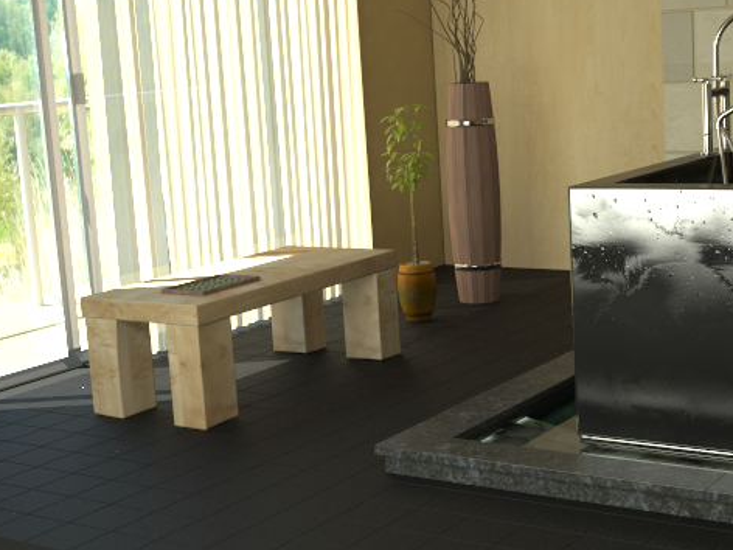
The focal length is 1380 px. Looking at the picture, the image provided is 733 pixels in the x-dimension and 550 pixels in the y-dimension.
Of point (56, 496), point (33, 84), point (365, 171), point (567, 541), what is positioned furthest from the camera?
point (365, 171)

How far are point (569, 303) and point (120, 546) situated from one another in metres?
3.07

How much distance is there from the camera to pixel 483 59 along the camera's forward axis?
693 centimetres

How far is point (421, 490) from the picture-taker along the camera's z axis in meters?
3.63

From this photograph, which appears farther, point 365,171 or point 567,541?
point 365,171

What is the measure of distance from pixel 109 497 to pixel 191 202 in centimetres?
207

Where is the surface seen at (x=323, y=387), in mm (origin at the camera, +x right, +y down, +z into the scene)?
(-148, 392, 4802)

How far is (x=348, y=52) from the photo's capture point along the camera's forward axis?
6.44 m

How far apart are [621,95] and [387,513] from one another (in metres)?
3.59

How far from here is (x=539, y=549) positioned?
3155 mm

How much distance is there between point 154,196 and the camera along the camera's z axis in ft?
17.8

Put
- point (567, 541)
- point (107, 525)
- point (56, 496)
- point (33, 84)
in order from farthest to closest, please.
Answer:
1. point (33, 84)
2. point (56, 496)
3. point (107, 525)
4. point (567, 541)

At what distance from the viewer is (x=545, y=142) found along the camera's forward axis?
6.81 m

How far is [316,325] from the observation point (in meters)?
5.38

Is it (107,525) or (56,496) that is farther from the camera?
(56,496)

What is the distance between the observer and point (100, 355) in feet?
15.0

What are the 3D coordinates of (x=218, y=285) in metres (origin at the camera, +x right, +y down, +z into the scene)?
(-0.49, 0.03, 4.60)

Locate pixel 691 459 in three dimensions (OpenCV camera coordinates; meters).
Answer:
(0.88, 0.50, 3.69)

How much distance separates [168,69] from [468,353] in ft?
5.36

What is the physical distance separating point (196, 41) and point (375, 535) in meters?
2.83

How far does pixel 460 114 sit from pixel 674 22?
102 centimetres

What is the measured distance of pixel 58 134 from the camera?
526 cm

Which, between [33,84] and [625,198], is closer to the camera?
[625,198]
